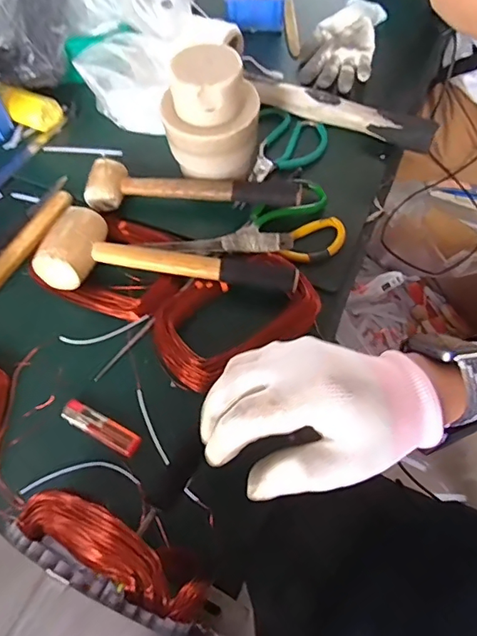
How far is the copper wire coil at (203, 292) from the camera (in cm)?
52.6
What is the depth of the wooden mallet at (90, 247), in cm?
53.1
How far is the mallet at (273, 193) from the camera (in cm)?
59.3
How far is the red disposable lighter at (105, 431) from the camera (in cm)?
47.9
